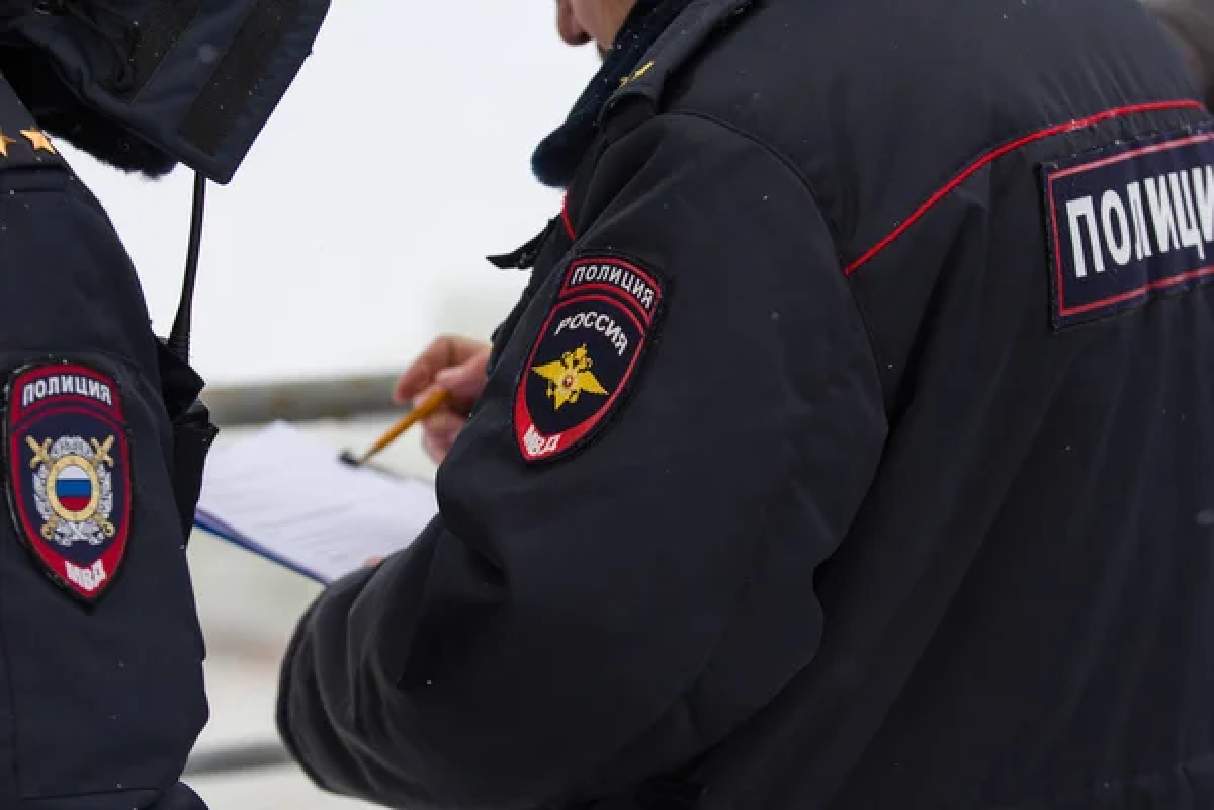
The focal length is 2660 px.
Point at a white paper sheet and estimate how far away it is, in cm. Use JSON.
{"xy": [308, 503], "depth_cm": 195.3}
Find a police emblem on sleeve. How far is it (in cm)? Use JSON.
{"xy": [585, 355], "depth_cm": 129.4}
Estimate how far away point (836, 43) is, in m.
1.308
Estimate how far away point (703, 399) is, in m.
1.273
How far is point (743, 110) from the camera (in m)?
1.291
